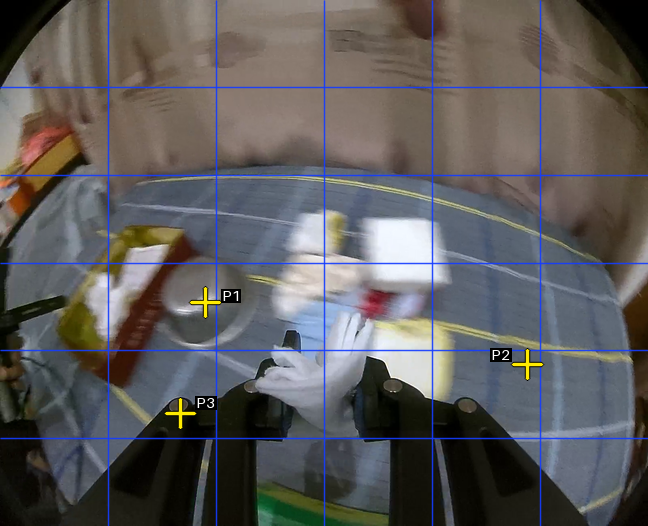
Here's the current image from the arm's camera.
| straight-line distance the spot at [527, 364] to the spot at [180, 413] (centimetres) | 31.7 |
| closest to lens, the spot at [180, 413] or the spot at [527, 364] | spot at [180, 413] |
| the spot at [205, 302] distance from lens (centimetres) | 24.4 |
